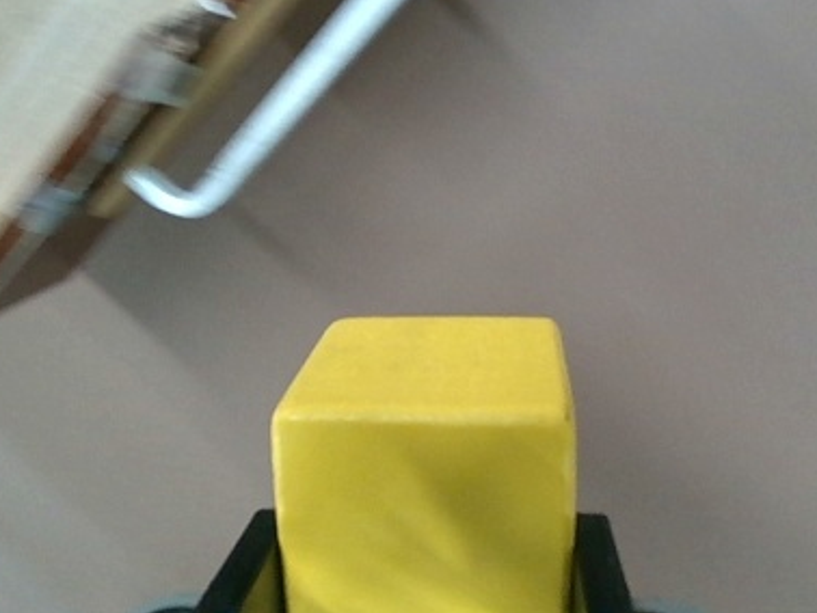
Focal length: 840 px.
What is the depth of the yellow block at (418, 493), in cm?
14.1
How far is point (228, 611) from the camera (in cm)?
12.2
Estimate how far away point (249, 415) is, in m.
0.504
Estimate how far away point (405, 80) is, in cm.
45.1
